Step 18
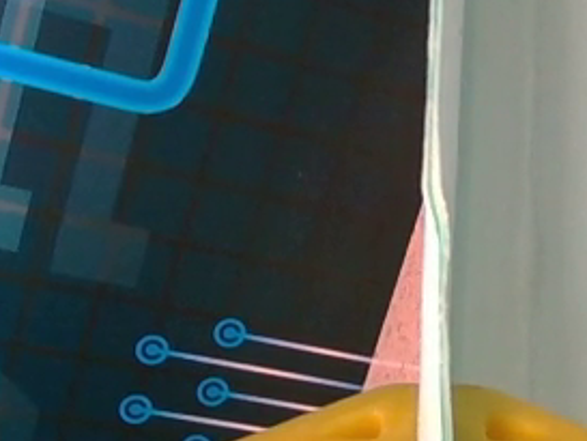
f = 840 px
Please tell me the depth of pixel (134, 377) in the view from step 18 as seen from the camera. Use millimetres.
501 mm
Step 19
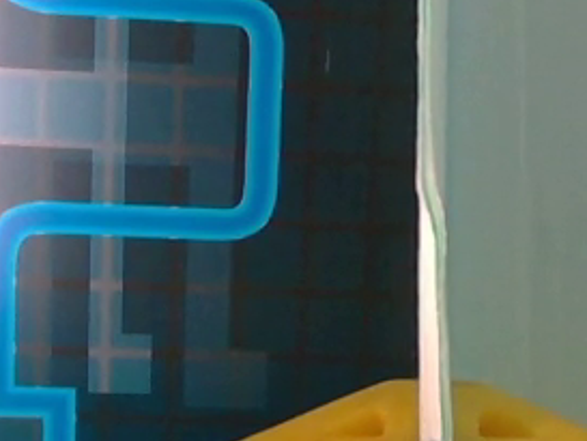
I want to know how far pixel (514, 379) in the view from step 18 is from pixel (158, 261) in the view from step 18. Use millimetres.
383 mm
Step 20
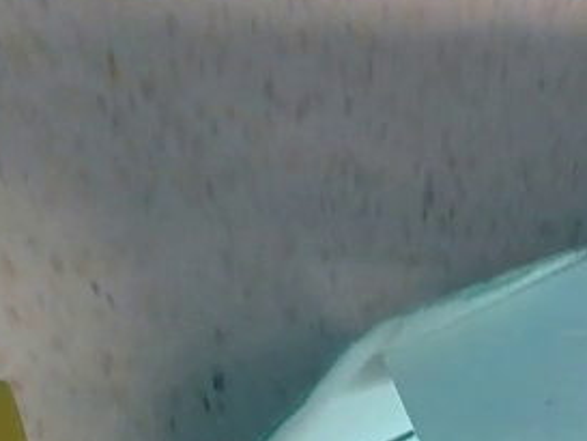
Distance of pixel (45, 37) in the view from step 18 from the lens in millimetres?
439 mm
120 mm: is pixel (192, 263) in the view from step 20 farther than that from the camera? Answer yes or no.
yes
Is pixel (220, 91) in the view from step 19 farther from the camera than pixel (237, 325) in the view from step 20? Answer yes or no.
yes
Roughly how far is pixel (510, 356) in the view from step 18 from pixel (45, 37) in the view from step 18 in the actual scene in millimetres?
378 mm
